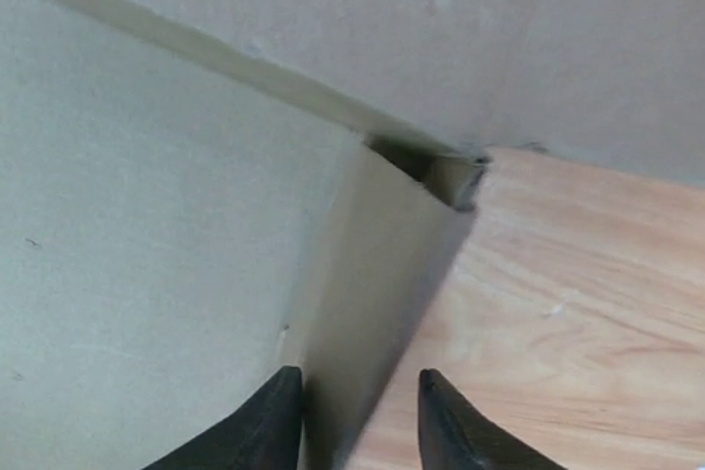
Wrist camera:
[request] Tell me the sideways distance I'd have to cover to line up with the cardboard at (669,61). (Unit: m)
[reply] 0.087 meters to the right
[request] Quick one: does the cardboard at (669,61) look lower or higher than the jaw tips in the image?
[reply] higher
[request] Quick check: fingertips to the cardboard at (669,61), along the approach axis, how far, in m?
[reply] 0.067 meters
